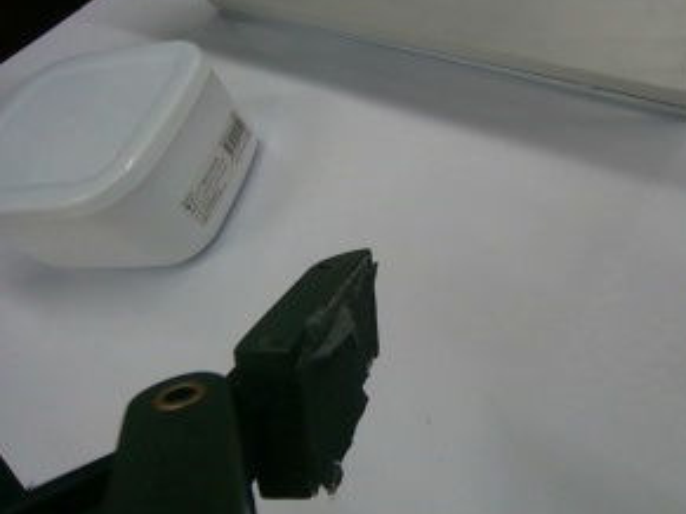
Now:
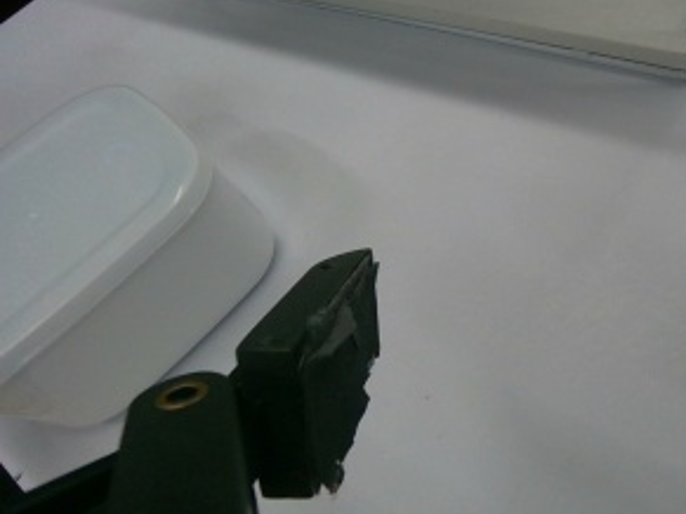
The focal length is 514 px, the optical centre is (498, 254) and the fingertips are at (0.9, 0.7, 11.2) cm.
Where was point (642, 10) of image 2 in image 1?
[645, 48]
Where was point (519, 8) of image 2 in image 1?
[527, 42]
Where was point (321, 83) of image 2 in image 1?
[335, 109]
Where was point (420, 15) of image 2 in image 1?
[433, 46]
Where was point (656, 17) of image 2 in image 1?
[658, 55]
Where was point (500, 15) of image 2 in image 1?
[509, 49]
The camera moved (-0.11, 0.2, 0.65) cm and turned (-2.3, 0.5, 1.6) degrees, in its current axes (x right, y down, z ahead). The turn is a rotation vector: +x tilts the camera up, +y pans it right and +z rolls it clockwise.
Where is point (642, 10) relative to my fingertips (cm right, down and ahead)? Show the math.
In image 1: (645, 48)
Lens distortion: small
Corrected for the turn = (645, 48) rotated by (2.3, -0.5, -1.6) degrees = (636, 20)
Disparity in y = 20 − 10 = 10 px
Pixels from centre = 20 − 254 = -234 px
Depth = (focal length × move down − pixels from centre × move ahead) ÷ disparity = (514 × 0.2 − (-234) × 0.65) ÷ 10 = (102.8 − (-152.1)) ÷ 10 = 254.9 ÷ 10 = 25.5 cm
Right of the camera = (x − centre x) × depth ÷ focal length = (642 − 498) × 25.5 ÷ 514 = 7.1 cm
Down from the camera = (y − centre y) × depth ÷ focal length = (10 − 254) × 25.5 ÷ 514 = -12.1 cm
Offset = (right, down, depth) − fingertips = (7.1, -12.1, 25.5) − (0.9, 0.7, 11.2) = (6.2, -12.8, 14.3) cm
Between the fingers? no
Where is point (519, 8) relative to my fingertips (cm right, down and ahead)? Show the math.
In image 1: (527, 42)
Lens distortion: small
Corrected for the turn = (527, 42) rotated by (2.3, -0.5, -1.6) degrees = (517, 17)
Disparity in y = 17 − 8 = 9 px, too small to triangulate
Estimated depth ≈ 27.7 cm
Right of the camera = (x − centre x) × depth ÷ focal length = (519 − 498) × 27.7 ÷ 514 = 1.1 cm
Down from the camera = (y − centre y) × depth ÷ focal length = (8 − 254) × 27.7 ÷ 514 = -13.3 cm
Offset = (right, down, depth) − fingertips = (1.1, -13.3, 27.7) − (0.9, 0.7, 11.2) = (0.2, -14.0, 16.5) cm
Between the fingers? no
